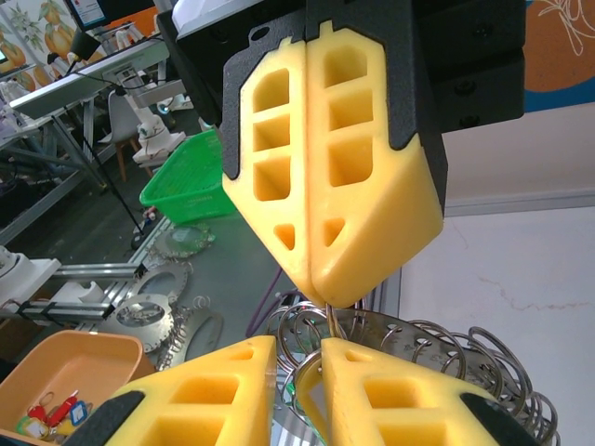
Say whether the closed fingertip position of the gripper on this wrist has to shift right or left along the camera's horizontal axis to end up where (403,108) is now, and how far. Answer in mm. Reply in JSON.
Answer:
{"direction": "right", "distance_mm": 21}

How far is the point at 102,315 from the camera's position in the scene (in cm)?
71.5

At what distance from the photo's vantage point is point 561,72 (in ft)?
1.811

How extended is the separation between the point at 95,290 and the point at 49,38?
13.029 feet

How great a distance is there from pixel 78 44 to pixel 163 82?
1572 millimetres

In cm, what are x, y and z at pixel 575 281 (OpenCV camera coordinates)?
(37.6, 7.8, 48.7)

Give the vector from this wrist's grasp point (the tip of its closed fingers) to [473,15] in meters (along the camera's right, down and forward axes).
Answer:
(0.048, -0.091, 0.006)

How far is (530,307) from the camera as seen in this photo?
478 millimetres

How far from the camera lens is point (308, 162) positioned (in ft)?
0.274

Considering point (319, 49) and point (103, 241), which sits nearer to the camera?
point (319, 49)

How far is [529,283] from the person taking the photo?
0.504m

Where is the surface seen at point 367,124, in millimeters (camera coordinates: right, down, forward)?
(15, -21, 78)

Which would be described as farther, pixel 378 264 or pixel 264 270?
pixel 264 270

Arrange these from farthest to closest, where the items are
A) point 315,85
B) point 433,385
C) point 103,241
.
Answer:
point 103,241 → point 315,85 → point 433,385

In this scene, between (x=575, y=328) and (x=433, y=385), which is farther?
(x=575, y=328)

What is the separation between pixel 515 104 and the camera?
0.119m

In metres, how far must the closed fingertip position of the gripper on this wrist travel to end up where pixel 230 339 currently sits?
0.528

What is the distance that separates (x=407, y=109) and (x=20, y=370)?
0.751 meters

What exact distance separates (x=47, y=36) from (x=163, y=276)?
4.052 metres

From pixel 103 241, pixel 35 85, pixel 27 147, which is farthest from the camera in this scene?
pixel 35 85

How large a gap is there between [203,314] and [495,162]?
0.602 metres

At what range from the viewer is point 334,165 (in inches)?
3.25

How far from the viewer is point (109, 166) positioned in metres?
3.704

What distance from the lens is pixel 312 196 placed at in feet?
0.267

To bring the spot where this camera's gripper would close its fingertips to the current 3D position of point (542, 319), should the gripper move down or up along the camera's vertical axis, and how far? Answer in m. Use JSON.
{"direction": "down", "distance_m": 0.089}

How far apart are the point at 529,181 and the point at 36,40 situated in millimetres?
4484

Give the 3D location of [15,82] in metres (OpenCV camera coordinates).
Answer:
(-2.287, -1.149, 2.952)
